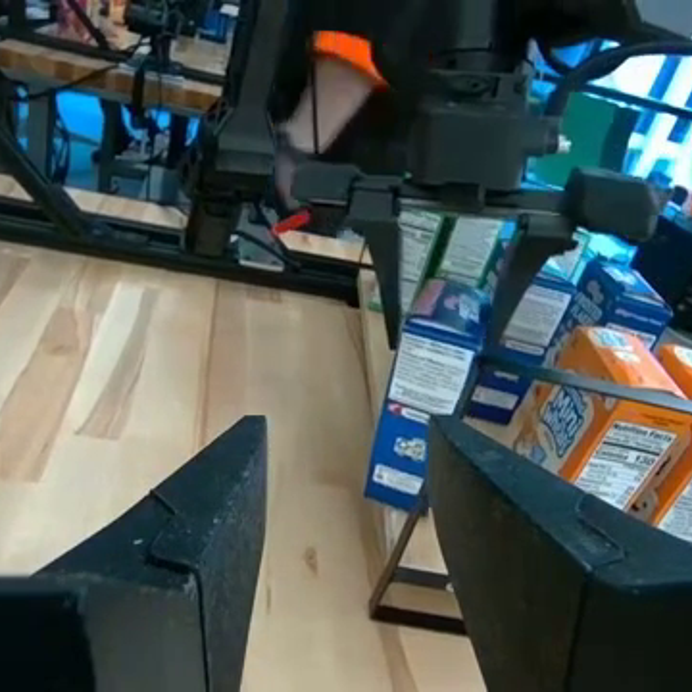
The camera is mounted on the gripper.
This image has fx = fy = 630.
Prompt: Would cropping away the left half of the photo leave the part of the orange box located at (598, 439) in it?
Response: yes

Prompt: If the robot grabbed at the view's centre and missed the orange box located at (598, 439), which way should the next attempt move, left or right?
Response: right

